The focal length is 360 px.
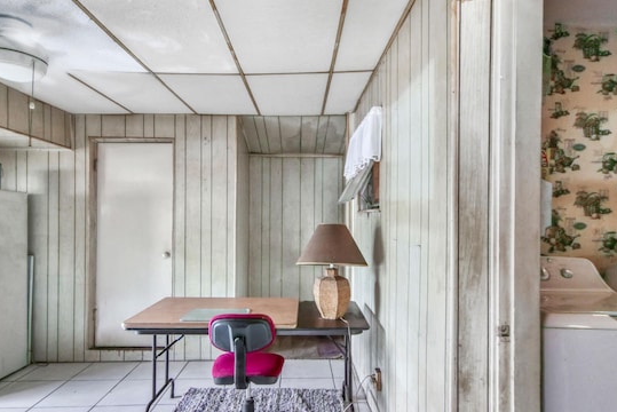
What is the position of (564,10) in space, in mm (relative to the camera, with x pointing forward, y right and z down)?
(1458, 1030, -784)

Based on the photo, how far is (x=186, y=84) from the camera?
269 cm

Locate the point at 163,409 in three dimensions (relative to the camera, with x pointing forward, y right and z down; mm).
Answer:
(2638, -1065, 1488)

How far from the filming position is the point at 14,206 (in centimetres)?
324

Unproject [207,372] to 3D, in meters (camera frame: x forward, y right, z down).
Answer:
(3.27, -0.91, 1.51)

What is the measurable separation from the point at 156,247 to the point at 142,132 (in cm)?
115

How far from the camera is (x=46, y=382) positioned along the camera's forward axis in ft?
10.0

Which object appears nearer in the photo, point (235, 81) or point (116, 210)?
point (235, 81)

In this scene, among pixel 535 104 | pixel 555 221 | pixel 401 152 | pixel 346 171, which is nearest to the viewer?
pixel 535 104

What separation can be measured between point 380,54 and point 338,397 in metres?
2.47

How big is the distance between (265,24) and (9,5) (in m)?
1.14

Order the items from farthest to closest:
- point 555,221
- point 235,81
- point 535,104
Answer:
point 235,81 > point 555,221 > point 535,104

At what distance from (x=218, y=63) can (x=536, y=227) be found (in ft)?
6.57

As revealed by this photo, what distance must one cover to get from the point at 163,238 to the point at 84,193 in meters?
0.87

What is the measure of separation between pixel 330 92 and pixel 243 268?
7.03ft

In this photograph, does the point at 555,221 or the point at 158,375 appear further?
the point at 158,375

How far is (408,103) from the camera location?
1712 mm

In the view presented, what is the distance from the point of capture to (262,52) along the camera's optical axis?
83.7 inches

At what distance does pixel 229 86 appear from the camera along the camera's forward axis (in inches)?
108

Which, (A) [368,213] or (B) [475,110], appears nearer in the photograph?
(B) [475,110]

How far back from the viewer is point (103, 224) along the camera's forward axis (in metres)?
3.59

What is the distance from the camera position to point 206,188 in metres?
3.57

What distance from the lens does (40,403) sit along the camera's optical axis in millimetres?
2714
